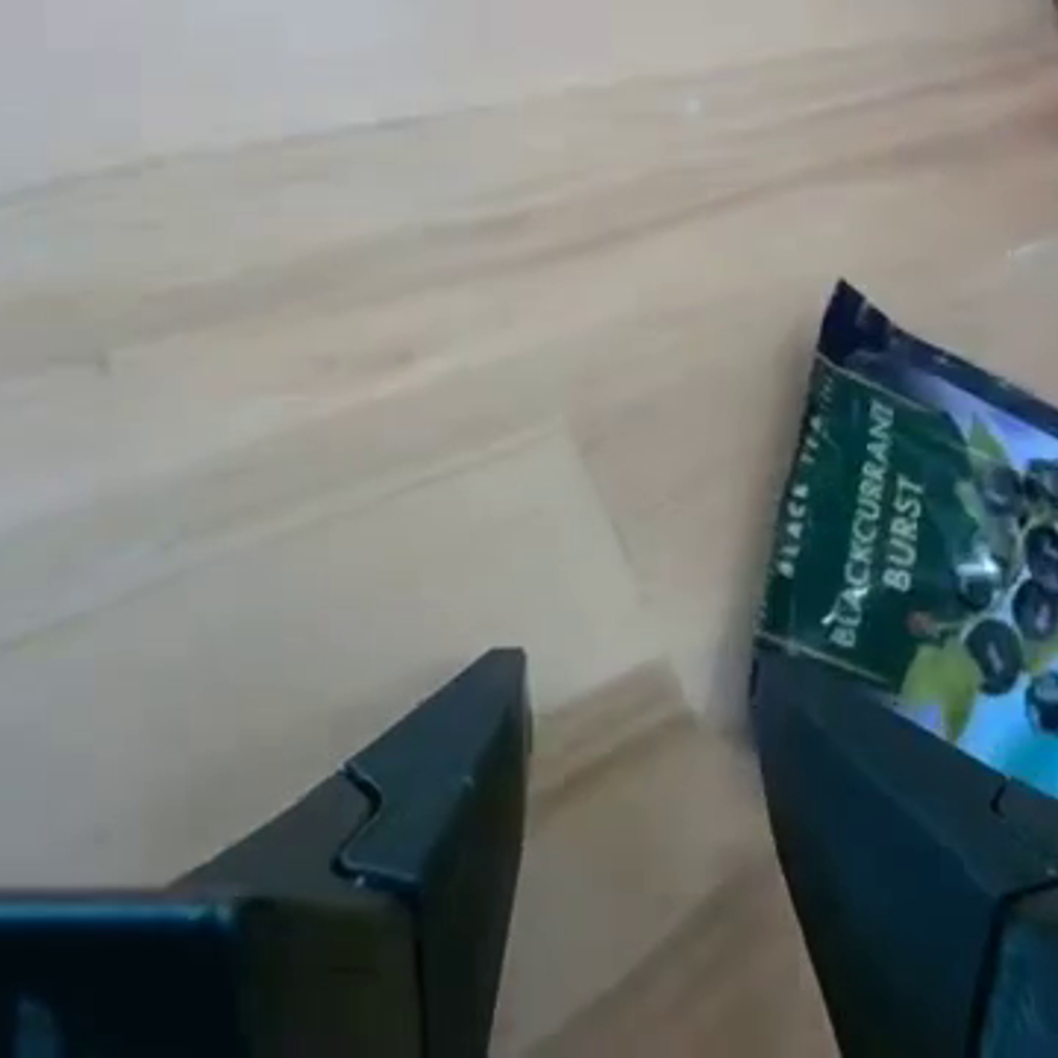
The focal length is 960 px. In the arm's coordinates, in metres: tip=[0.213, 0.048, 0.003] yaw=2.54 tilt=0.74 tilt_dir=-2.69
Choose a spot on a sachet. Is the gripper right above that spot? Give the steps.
Sachet: at (985, 574)
Going straight down, the gripper lands at: (633, 709)
Gap right in the picture ≈ 0.052 m
Gap up in the picture ≈ 0.020 m
Picture right, in the arm's axes = (cos(yaw), sin(yaw)) = (cos(2.54), sin(2.54)) = (-0.824, 0.566)
Picture up, in the arm's axes = (-sin(yaw), cos(yaw)) = (-0.566, -0.824)
Move = gap right × picture right + gap up × picture up = 0.052 × (-0.824, 0.566) + 0.020 × (-0.566, -0.824) = (-0.054, 0.013) m
Target = tip + move = (0.213, 0.048) + (-0.054, 0.013) = (0.159, 0.061) m
Distance to move = √((-0.054)² + 0.013²) = 0.056 m
Lined up (within 0.02 m)? 0.056 ≥ 0.02, so no
